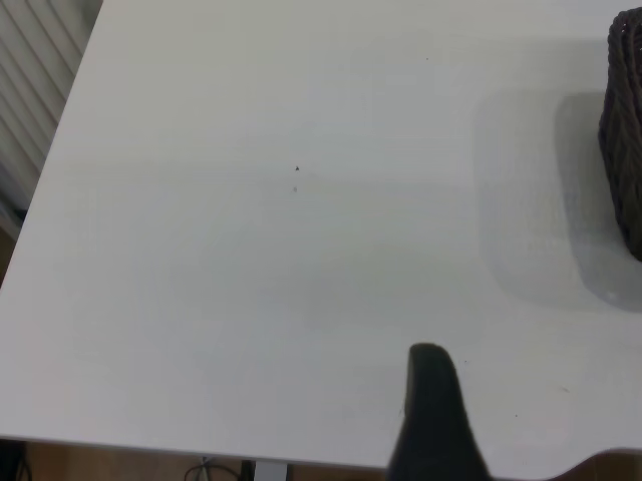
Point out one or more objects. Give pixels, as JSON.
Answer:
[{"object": "basket", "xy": [628, 151]}]

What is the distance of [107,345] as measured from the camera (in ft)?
1.46

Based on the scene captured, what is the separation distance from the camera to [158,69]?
566 mm

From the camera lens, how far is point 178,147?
52.4cm

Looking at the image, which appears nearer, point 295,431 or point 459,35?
point 295,431

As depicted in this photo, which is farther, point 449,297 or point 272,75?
point 272,75

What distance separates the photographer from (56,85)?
0.76m

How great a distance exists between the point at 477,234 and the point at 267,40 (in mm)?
272

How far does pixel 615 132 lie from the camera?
1.498ft

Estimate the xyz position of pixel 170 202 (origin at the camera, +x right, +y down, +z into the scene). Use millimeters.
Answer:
(-128, -37, 499)

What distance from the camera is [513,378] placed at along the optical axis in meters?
0.42

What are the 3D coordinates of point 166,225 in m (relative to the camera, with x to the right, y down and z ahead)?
(-0.128, -0.017, 0.488)

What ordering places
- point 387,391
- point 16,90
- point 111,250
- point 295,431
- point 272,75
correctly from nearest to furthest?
point 387,391 → point 295,431 → point 111,250 → point 272,75 → point 16,90

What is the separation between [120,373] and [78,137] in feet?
0.72

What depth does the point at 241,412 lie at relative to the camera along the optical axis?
41.7cm

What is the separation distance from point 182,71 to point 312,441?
1.152 feet

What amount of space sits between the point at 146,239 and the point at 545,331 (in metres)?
0.31

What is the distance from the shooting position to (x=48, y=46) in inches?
28.30
